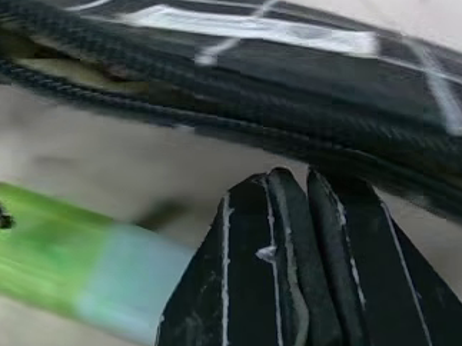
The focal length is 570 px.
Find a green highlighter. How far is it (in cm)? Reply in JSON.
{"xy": [70, 262], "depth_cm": 13.3}
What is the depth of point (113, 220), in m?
0.141
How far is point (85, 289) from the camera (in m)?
0.130
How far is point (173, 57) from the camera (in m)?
0.077
